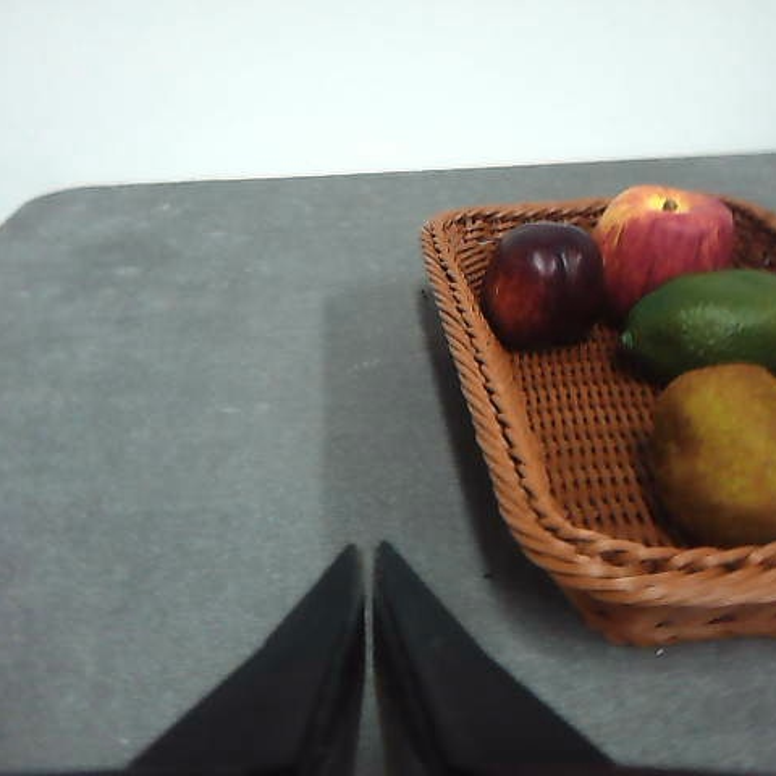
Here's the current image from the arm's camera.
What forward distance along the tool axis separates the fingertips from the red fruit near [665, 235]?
Approx. 26.2cm.
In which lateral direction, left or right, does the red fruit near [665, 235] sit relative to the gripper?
For the red fruit near [665, 235], it's right.
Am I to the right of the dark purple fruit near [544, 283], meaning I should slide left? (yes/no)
no
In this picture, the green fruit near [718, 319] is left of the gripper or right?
Right, as far as I can tell.
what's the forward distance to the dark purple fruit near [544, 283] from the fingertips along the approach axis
Still 25.0cm.
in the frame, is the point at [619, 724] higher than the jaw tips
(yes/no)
No.
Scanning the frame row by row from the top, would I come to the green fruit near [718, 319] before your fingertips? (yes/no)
Yes.
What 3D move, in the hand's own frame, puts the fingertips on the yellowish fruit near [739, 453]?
It's 12.4cm to the right, 3.6cm down and 12.0cm forward in the gripper's frame.
